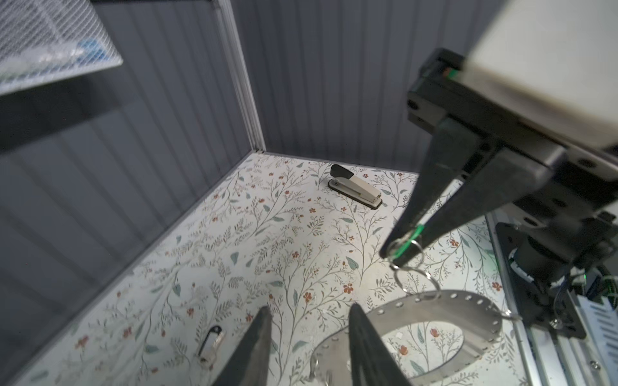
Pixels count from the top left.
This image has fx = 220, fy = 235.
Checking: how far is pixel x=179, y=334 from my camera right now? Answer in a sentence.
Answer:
Pixel x=179, y=334 appears at a camera distance of 36.9 centimetres.
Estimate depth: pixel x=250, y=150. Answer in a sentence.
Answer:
The distance from the camera to pixel x=250, y=150 comes out to 85.5 centimetres.
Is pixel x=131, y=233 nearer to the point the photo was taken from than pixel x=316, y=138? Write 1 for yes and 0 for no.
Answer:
1
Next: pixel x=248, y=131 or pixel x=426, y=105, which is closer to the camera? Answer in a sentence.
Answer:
Of the two, pixel x=248, y=131 and pixel x=426, y=105, the one nearest the camera is pixel x=426, y=105.
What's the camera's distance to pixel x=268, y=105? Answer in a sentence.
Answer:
Pixel x=268, y=105 lies at roughly 75.8 centimetres from the camera.
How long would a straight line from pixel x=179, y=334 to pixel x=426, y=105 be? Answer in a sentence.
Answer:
The estimated distance from pixel x=426, y=105 to pixel x=179, y=334 is 46.6 centimetres.
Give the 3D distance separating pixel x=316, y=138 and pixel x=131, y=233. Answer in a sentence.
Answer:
The Euclidean distance from pixel x=316, y=138 to pixel x=131, y=233 measures 57.4 centimetres.
